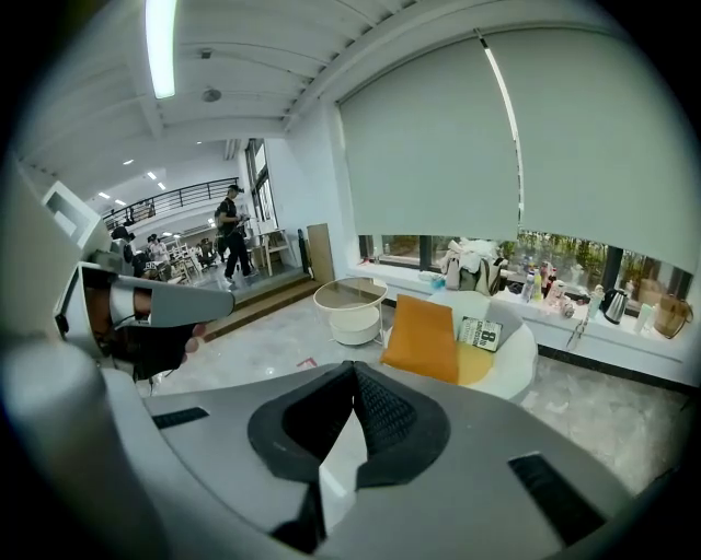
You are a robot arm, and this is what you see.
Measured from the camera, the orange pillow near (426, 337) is 0.868 m away.
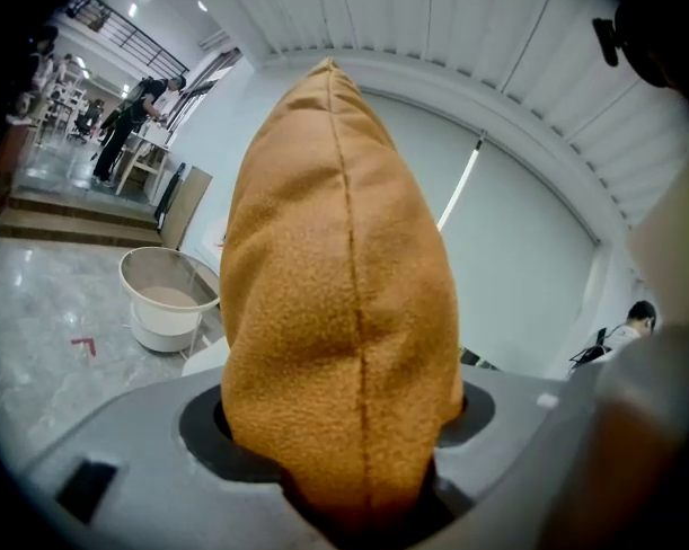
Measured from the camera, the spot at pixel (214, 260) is 1.330 m away.
